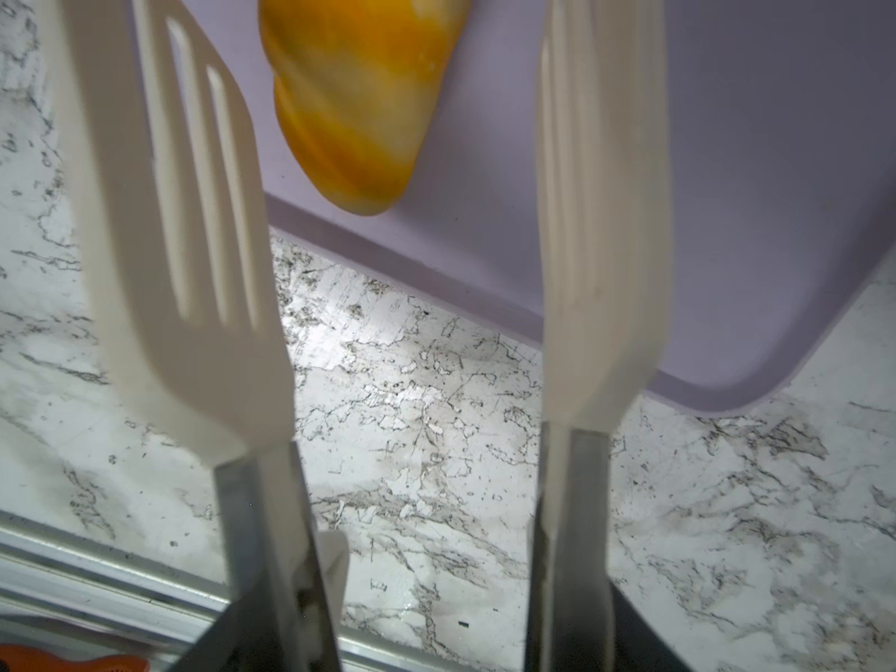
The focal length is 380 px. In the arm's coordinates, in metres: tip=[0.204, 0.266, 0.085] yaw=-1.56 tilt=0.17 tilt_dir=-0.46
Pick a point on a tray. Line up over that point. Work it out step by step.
Tray: pixel (727, 204)
Going straight down, the gripper lands at: (424, 393)
Error right in the image ≈ 0.118 m
Error up in the image ≈ 0.076 m
Image right, in the arm's axes = (cos(yaw), sin(yaw)) = (cos(-1.56), sin(-1.56)) = (0.011, -1.000)
Image up, in the arm's axes = (-sin(yaw), cos(yaw)) = (1.000, 0.011)
Move = error right × image right + error up × image up = 0.118 × (0.011, -1.000) + 0.076 × (1.000, 0.011) = (0.077, -0.117) m
Target = tip + move = (0.204, 0.266) + (0.077, -0.117) = (0.281, 0.149) m
Distance to move = √(0.077² + (-0.117)²) = 0.140 m
Lined up to begin with (within 0.02 m)? 0.140 ≥ 0.02, so no
